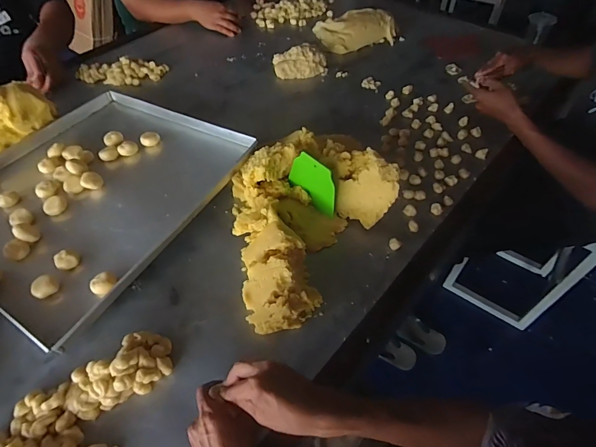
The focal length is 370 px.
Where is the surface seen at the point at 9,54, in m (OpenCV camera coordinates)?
(-0.817, -0.479, 1.059)

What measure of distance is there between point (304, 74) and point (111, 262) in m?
0.678

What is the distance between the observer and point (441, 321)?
123.4cm

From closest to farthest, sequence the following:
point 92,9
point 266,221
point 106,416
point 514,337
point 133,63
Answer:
point 106,416, point 266,221, point 133,63, point 514,337, point 92,9

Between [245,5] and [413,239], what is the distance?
114.0cm

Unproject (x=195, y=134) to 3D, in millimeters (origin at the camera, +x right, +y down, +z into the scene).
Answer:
(-226, -195, 813)

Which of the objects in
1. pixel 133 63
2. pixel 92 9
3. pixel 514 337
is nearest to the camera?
pixel 133 63

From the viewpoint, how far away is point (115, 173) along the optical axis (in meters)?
0.773

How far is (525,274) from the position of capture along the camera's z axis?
132.8cm

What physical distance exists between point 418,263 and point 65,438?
110.1 cm

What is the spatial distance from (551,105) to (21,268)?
1231mm

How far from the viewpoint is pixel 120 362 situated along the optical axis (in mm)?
499

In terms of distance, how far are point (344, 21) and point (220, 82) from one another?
1.396ft

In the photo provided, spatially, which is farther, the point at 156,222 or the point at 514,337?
the point at 514,337

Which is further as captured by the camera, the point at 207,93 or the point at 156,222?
the point at 207,93

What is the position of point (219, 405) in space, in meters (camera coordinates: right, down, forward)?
(-0.095, 0.222, 0.448)

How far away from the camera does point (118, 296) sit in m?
0.590

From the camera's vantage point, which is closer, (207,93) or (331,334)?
(331,334)

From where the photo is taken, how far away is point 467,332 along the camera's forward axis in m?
1.225

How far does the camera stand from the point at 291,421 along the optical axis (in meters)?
0.401

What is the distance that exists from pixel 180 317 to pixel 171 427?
0.513ft

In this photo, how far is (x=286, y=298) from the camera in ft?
1.832

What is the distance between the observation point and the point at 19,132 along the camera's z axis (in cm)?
81.5
